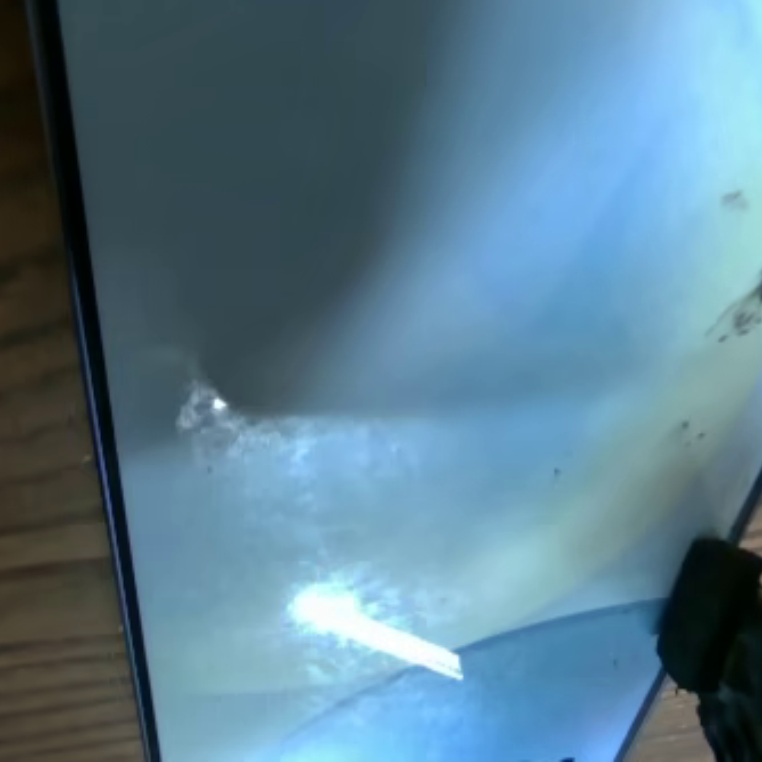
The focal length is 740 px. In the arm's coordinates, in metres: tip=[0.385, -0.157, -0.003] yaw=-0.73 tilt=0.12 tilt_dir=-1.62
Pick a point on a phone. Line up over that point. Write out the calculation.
Phone: at (491, 183)
Going straight down, the gripper lands at: (273, 604)
Error right in the picture: about 0.021 m
Error up in the picture: about 0.056 m
Picture right, in the arm's axes = (cos(yaw), sin(yaw)) = (cos(-0.73), sin(-0.73)) = (0.745, -0.667)
Picture up, in the arm's axes = (-sin(yaw), cos(yaw)) = (0.667, 0.745)
Move = error right * picture right + error up * picture up = 0.021 * (0.745, -0.667) + 0.056 * (0.667, 0.745) = (0.053, 0.028) m
Target = tip + move = (0.385, -0.157) + (0.053, 0.028) = (0.438, -0.129) m
Length of the move = sqrt(0.053^2 + 0.028^2) = 0.060 m
Lined up before moving (within 0.02 m)? 0.060 >= 0.02, so no
